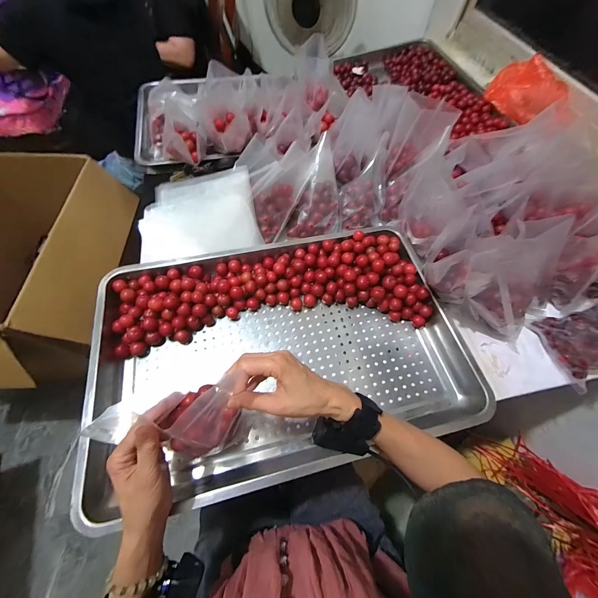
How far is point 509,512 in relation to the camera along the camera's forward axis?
11.02 inches

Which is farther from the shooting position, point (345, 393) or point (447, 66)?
point (447, 66)

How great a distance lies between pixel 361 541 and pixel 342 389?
275mm

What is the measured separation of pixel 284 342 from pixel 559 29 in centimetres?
121.1

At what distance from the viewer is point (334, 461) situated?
36.2 cm

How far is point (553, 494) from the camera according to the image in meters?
0.75

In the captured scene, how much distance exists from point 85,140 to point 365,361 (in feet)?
4.75

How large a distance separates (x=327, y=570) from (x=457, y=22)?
5.305 feet

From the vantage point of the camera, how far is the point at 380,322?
515mm

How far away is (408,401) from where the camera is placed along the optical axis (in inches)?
17.59

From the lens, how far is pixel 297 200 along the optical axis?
0.56 meters

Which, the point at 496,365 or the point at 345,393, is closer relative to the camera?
the point at 345,393

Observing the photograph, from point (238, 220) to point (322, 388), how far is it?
38.0cm

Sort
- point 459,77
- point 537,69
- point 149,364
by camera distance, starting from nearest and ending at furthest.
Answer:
point 149,364 < point 537,69 < point 459,77

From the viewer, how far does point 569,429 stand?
0.73 metres

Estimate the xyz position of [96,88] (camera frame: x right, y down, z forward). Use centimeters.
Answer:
(-77.8, -80.9, 102.8)

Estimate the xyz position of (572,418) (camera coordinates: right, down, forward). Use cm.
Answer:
(72.9, 31.8, 71.2)

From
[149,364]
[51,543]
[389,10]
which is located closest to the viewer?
[149,364]

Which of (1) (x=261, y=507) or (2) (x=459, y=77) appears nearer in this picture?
(1) (x=261, y=507)

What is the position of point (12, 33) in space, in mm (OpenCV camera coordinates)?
(-911, -844, 850)

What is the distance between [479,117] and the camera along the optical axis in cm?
76.0

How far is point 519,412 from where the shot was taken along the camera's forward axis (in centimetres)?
83.9

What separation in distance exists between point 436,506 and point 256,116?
0.82 metres
